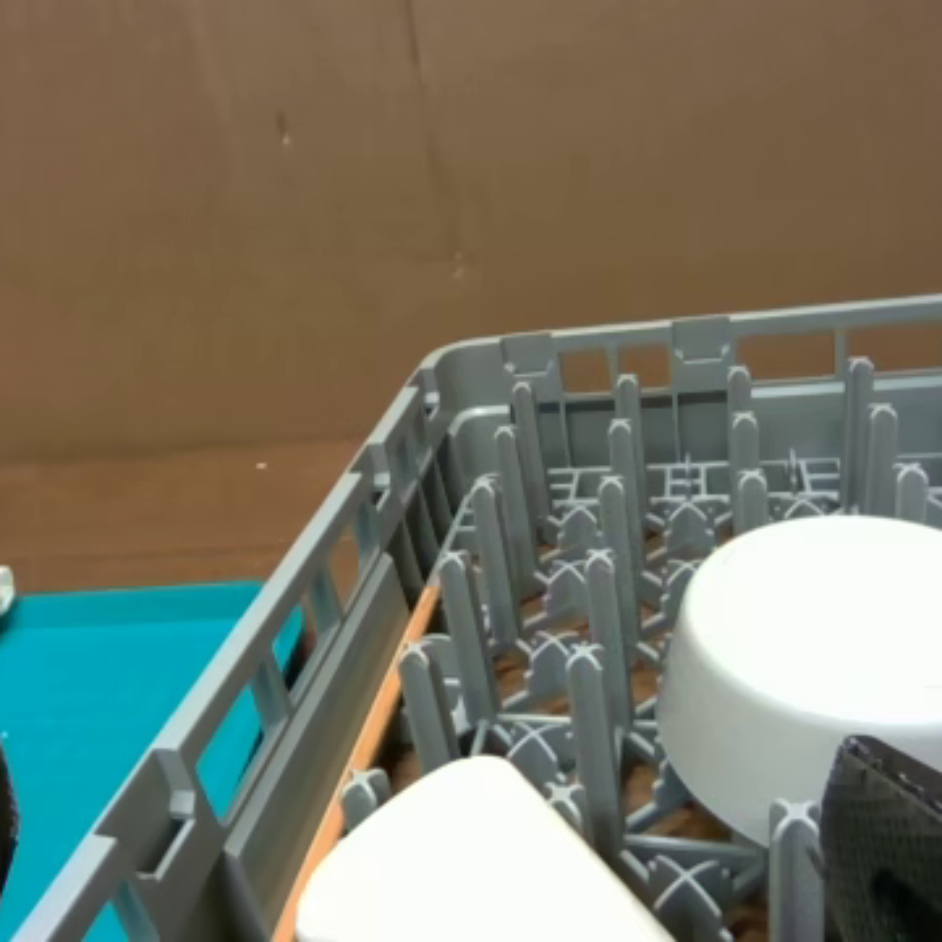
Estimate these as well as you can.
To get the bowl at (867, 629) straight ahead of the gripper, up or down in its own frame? down
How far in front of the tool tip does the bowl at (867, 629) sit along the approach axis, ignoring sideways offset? 117 mm
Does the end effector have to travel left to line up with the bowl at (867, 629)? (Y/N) N
